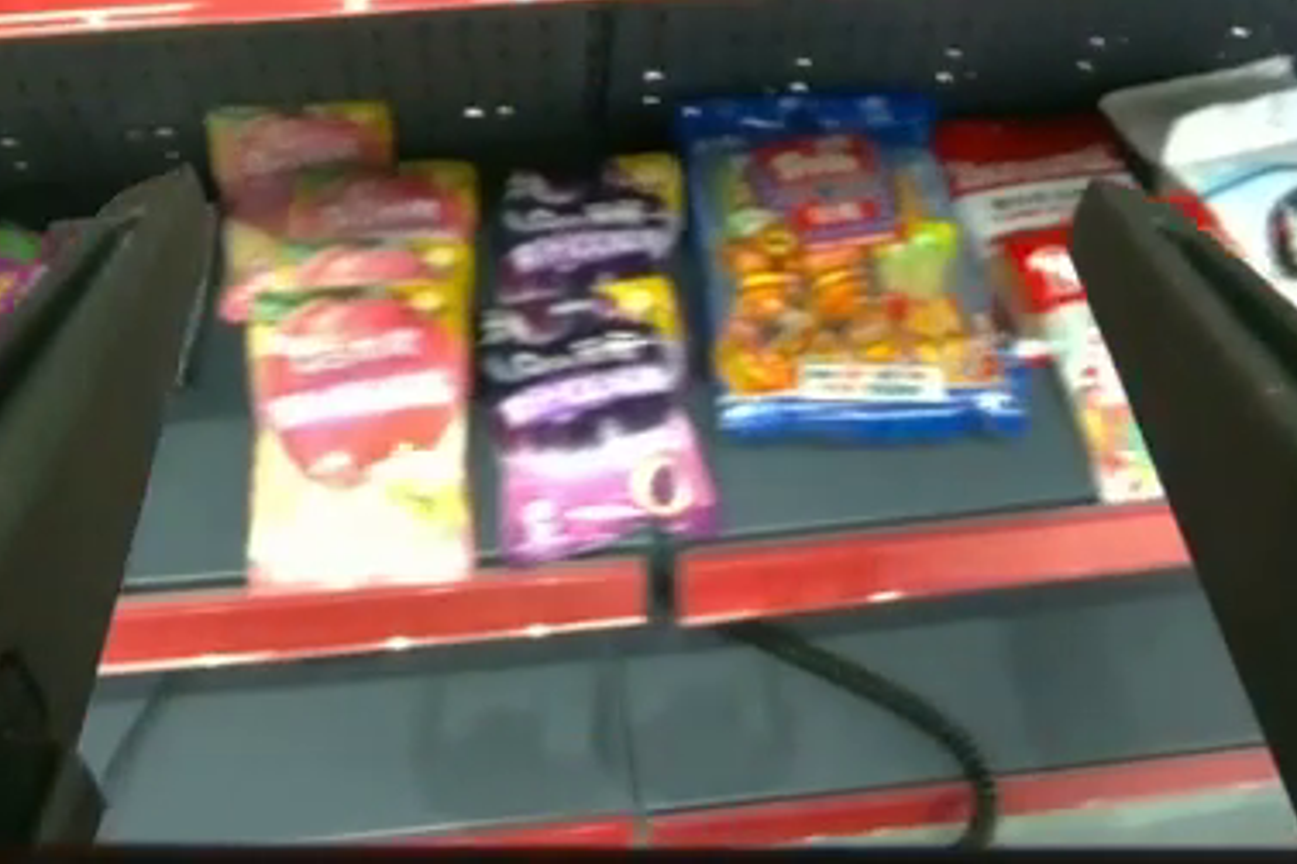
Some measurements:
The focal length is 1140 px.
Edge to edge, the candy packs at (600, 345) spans 11.4 cm.
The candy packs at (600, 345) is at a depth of 63.5 cm.
